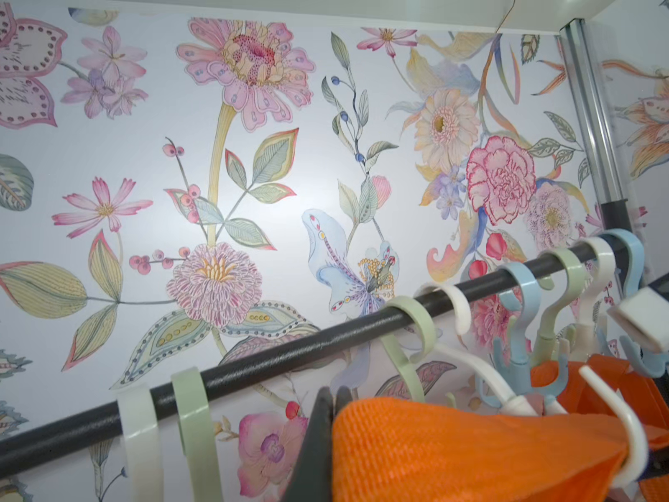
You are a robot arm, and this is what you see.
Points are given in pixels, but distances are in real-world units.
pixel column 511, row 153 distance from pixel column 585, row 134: 7.8 inches.
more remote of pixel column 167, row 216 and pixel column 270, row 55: Pixel column 270, row 55.
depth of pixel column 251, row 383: 6.5 inches.
